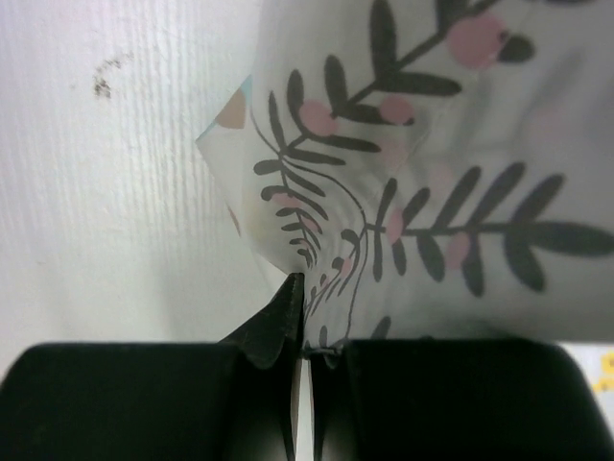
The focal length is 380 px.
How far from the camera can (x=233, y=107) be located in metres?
0.16

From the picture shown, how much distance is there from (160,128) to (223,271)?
0.07m

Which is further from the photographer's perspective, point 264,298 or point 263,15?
point 264,298

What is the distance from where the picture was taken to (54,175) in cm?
16.3

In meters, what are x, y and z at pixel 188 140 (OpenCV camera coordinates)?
(-0.050, -0.038, 0.163)

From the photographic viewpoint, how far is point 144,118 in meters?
0.16

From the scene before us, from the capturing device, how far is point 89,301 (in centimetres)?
17.6

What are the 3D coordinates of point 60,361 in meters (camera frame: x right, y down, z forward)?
(-0.021, 0.012, 0.033)

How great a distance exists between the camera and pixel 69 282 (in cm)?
17.3

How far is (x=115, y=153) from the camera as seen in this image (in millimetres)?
162

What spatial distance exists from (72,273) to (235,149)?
9.5 centimetres

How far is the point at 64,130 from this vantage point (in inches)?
6.25

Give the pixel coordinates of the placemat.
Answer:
(432,173)

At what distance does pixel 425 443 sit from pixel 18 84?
0.636 feet

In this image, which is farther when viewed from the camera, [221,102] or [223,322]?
[223,322]

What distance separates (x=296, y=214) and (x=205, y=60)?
76mm

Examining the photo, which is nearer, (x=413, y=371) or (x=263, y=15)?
(x=413, y=371)

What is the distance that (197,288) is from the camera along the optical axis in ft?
0.58
